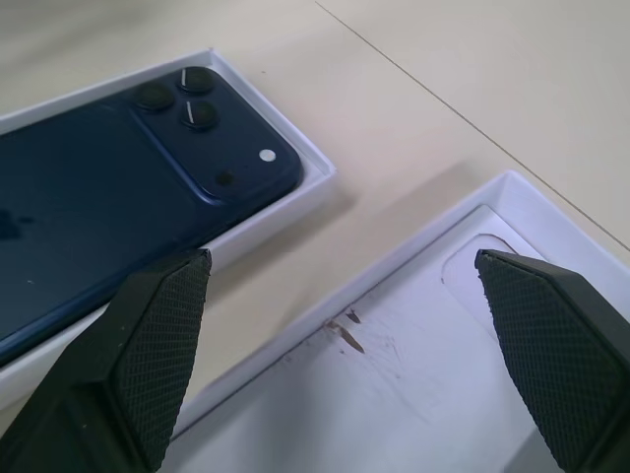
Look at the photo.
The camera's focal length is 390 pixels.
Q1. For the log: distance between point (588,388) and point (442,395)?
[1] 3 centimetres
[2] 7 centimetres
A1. 2

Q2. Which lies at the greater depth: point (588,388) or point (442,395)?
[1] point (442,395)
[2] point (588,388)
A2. 1

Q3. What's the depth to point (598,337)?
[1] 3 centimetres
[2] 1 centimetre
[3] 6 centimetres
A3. 3

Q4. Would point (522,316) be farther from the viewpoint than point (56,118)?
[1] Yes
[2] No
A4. 2

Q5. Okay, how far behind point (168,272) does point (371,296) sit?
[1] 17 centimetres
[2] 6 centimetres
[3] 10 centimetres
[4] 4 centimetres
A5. 2

